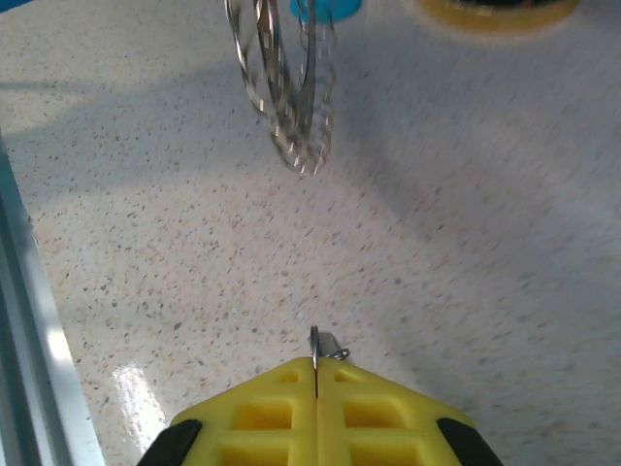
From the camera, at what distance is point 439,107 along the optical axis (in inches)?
11.91

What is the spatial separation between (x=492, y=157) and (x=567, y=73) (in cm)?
11.6

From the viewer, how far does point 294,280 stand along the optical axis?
239 mm

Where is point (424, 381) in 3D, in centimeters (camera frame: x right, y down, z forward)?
(6.0, 7.7, 20.1)

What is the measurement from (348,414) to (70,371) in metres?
0.223

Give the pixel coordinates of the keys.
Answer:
[314, 344]

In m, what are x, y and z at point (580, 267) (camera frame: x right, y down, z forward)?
(0.160, 0.018, 0.223)

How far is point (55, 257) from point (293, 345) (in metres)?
0.185

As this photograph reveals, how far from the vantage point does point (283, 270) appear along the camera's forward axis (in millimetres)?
244

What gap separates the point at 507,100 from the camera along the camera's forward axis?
29.9 cm

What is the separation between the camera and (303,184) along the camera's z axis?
27.7cm

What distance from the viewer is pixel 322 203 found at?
267 millimetres

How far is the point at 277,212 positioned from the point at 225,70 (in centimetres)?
17.6

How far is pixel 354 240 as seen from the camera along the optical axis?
249mm

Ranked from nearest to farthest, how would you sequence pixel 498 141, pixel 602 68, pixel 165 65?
pixel 498 141, pixel 602 68, pixel 165 65

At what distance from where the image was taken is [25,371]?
0.756 feet

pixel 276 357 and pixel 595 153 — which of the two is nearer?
pixel 276 357

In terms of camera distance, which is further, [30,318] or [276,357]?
[30,318]
